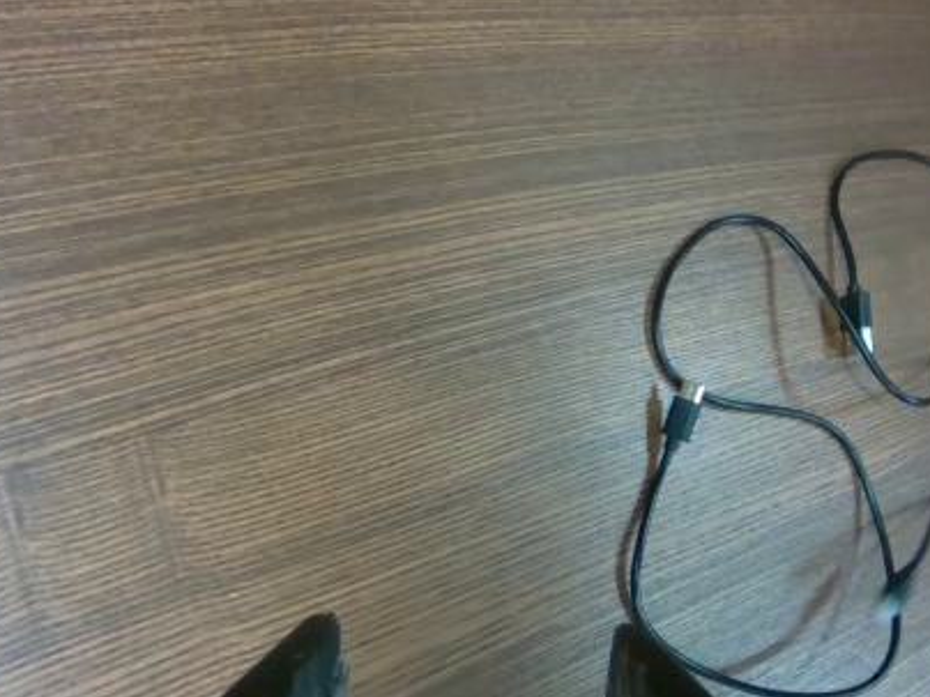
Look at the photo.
### gripper pushed 0.3 meters where it points... still short of the plug located at column 855, row 300?
(a) No
(b) Yes
a

### Is the plug located at column 855, row 300 positioned to the left or right of the gripper in this frame?
(a) right
(b) left
a

